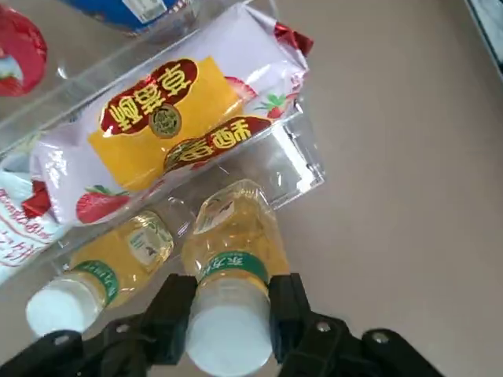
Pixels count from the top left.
Prompt: What would you say the width of the bottle located at x=114, y=266 is, in cm? Tell me briefly.
Response: Roughly 5.6 centimeters.

Prompt: camera to the bottle located at x=114, y=266 distance pls
[cm] Answer in a sentence.
Response: It's about 24.4 centimeters away.

